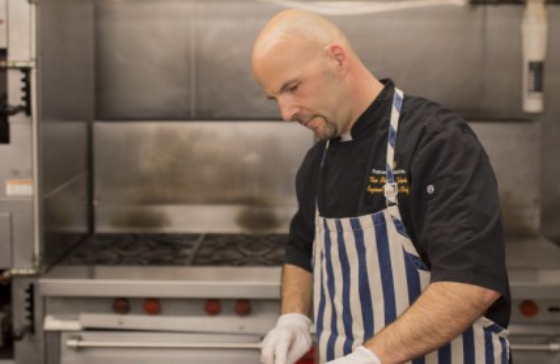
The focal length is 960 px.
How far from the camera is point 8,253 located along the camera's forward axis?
3160mm

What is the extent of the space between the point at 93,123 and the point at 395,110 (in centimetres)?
200

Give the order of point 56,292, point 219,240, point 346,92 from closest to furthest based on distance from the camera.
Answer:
point 346,92
point 56,292
point 219,240

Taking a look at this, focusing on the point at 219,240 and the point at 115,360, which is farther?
the point at 219,240

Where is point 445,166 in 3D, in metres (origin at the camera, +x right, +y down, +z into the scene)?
(0.35, -0.03, 2.05)

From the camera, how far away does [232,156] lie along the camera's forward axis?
395cm

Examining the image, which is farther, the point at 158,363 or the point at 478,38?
the point at 478,38

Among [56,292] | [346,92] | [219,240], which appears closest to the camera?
[346,92]

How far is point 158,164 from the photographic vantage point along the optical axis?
3.95 m

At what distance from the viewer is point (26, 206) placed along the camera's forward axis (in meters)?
3.14

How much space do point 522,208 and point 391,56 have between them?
0.83 meters

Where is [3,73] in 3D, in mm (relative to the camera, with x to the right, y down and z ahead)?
(-967, -377, 3348)

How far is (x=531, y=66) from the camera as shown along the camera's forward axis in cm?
374

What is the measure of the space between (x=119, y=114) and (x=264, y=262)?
111cm

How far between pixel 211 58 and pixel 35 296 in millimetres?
1383

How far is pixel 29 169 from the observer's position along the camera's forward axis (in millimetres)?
3133

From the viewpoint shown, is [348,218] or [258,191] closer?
[348,218]

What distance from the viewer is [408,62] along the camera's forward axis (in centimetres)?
404

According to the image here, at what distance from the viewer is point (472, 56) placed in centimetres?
401

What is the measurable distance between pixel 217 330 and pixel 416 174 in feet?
4.14

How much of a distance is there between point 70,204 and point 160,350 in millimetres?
763

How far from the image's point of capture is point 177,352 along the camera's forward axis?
3156 millimetres

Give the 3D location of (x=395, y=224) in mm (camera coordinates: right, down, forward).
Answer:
(265, 97, 2192)
